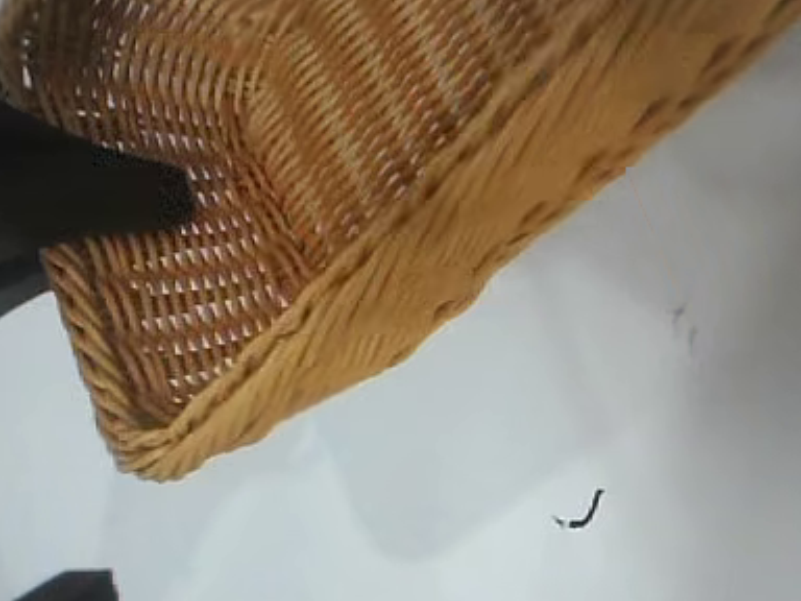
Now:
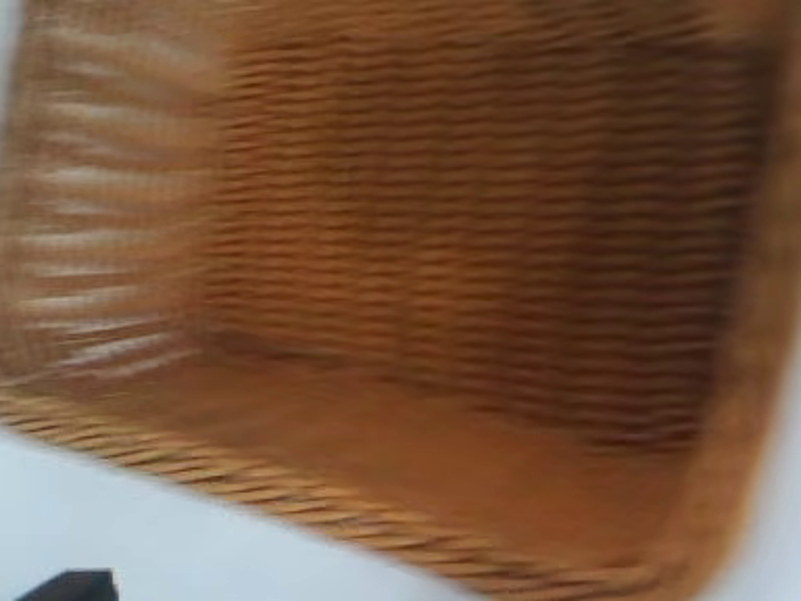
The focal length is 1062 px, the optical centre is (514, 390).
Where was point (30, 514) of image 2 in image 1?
[284, 563]
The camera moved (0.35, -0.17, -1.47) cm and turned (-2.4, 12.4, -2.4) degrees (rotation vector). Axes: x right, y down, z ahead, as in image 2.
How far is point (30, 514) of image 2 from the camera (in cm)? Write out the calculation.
Match in image 1: (284, 563)
Lens distortion: small
Corrected for the turn = (284, 563) rotated by (2.4, -12.4, 2.4) degrees = (23, 513)
Disparity in x = 23 − 30 = -7 px, too small to triangulate
Depth ≈ 45.8 cm
